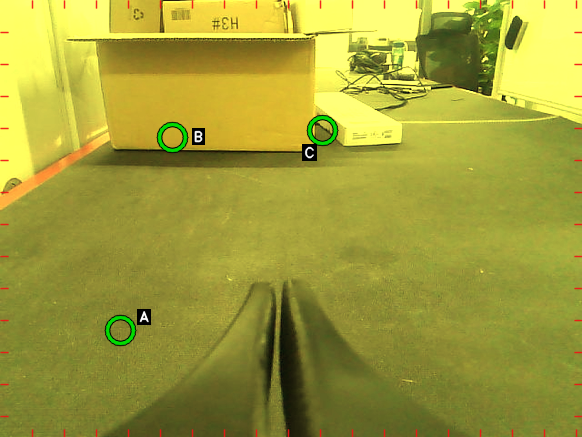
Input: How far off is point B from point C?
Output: 404 millimeters
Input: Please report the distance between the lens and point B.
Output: 972 millimeters
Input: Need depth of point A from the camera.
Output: 398 millimeters
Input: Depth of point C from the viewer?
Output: 1178 millimeters
